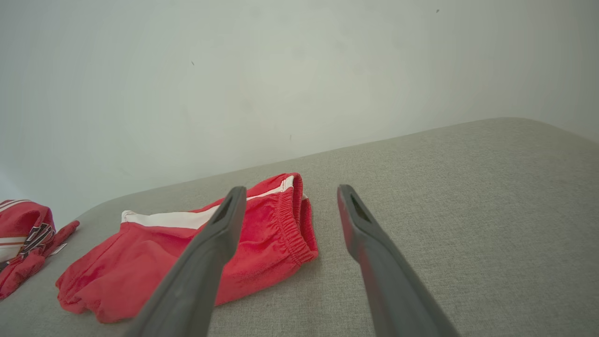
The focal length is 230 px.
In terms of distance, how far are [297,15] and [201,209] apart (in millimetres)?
467

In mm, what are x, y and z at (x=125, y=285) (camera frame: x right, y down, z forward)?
(-186, 107, 238)

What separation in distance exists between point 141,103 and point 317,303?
0.72 m

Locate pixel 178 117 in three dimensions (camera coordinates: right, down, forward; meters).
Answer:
(-0.343, -0.193, 0.648)

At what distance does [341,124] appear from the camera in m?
0.60

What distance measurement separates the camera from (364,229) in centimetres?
8.4

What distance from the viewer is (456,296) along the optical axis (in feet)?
0.56

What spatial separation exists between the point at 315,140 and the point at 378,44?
0.27 m

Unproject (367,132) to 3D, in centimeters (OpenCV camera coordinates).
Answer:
(17.9, -14.2, 60.6)

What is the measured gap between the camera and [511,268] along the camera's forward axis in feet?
0.58

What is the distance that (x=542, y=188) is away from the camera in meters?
0.23

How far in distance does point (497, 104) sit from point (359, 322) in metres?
0.63

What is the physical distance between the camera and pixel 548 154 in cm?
28.0

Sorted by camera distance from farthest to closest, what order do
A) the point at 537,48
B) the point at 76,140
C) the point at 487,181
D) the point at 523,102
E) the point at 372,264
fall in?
1. the point at 76,140
2. the point at 523,102
3. the point at 537,48
4. the point at 487,181
5. the point at 372,264

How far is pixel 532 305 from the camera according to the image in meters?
0.15

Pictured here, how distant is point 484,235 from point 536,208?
0.07 m

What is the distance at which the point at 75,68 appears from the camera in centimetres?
61.5

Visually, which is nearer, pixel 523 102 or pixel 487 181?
pixel 487 181

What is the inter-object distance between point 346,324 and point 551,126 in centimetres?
45.8

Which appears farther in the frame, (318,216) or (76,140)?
(76,140)

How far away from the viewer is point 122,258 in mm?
291

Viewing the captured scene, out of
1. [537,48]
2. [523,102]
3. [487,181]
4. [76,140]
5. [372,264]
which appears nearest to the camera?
[372,264]

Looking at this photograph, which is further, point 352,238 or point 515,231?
point 515,231
